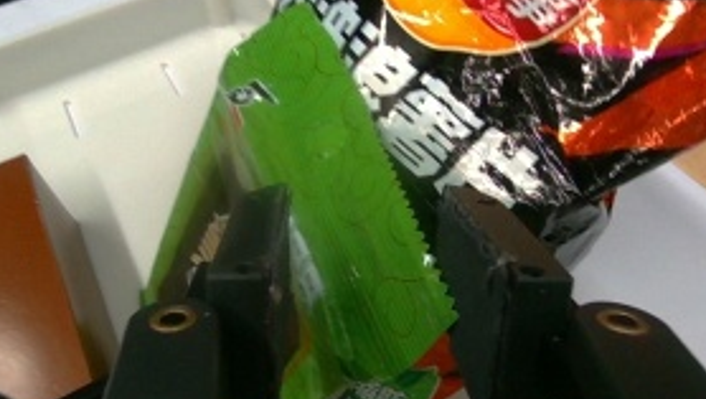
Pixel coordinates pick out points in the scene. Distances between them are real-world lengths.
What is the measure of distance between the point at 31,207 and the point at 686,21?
22.3 cm

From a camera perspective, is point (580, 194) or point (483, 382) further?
point (580, 194)

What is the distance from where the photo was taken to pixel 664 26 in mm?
131

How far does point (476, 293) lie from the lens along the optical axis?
8.6 cm

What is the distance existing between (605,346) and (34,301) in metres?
0.187

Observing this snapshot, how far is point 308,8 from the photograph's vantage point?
0.164m

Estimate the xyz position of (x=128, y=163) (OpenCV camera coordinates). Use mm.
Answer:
(-125, -20, 297)

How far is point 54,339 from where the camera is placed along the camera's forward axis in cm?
17.9

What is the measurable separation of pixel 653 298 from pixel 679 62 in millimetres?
159

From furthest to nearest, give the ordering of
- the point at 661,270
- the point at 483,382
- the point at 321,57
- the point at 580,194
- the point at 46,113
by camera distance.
the point at 46,113 → the point at 661,270 → the point at 321,57 → the point at 580,194 → the point at 483,382

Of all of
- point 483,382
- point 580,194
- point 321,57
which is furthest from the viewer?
point 321,57

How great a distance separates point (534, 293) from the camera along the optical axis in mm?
74

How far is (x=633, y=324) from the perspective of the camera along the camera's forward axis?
0.238 ft

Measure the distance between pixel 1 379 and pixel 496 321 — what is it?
169mm

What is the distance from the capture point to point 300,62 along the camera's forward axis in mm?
154

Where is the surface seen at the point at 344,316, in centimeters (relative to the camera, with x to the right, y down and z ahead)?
(-0.2, 2.7, 13.0)

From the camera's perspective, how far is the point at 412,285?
3.91 inches

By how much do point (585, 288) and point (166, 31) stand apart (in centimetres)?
28.4

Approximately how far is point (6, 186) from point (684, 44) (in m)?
0.235

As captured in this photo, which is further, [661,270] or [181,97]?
[181,97]

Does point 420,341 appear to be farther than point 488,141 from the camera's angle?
No

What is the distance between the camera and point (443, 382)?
174mm

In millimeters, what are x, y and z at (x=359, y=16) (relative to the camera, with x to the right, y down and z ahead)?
(1, -51, 156)
